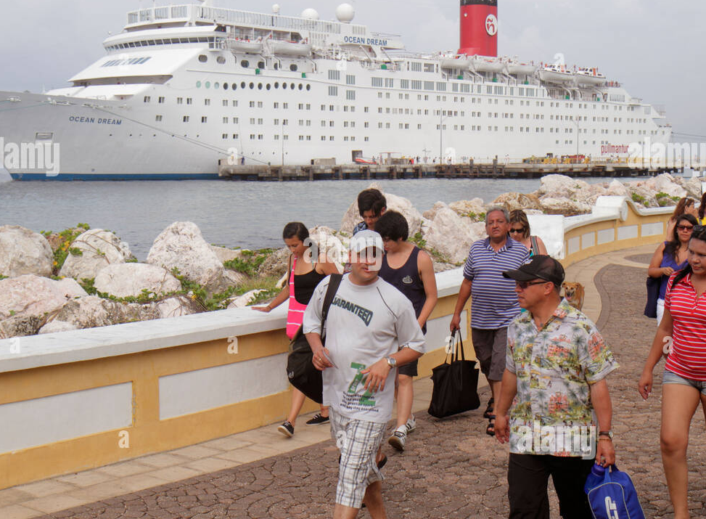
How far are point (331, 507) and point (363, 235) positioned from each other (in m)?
1.60

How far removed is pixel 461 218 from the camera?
1739 cm

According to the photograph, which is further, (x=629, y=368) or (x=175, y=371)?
(x=629, y=368)

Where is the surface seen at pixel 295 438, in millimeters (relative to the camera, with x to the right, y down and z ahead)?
(-405, 1260, 5913)

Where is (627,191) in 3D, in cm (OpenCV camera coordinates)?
(962, -238, 2973)

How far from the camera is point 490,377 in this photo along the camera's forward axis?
6115 millimetres

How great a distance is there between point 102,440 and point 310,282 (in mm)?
1703

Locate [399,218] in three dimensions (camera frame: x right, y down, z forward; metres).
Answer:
(0.29, -0.26, 5.28)

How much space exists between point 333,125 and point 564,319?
2717 inches

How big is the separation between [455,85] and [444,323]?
241ft

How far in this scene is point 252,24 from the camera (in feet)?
214

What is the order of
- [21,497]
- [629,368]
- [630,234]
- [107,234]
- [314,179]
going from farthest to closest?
[314,179] > [630,234] > [107,234] > [629,368] > [21,497]

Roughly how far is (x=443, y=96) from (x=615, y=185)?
50.0m

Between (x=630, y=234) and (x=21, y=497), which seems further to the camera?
(x=630, y=234)

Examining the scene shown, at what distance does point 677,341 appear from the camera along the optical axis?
4209 millimetres

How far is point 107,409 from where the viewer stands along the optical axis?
5.11m

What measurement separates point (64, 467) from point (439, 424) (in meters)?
2.74

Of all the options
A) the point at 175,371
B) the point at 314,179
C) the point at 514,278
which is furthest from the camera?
the point at 314,179

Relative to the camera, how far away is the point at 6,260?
524 inches

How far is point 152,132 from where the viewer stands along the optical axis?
200 feet

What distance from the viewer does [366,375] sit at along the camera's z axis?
3.89m

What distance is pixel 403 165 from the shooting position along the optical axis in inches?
2999

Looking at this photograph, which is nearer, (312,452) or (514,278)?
(514,278)
